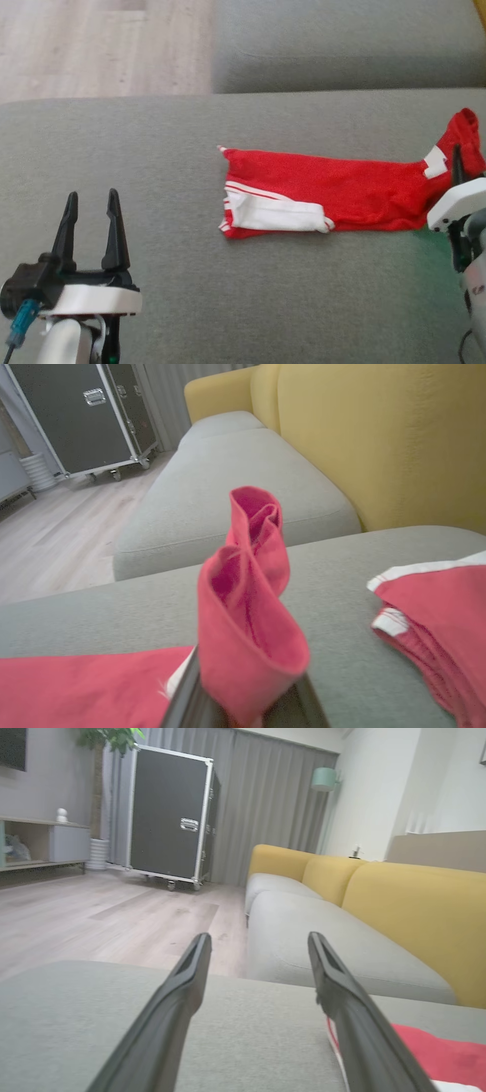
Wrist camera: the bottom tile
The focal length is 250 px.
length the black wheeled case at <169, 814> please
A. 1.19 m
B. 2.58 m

A

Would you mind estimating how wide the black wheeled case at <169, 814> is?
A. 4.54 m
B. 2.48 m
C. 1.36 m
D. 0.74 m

D

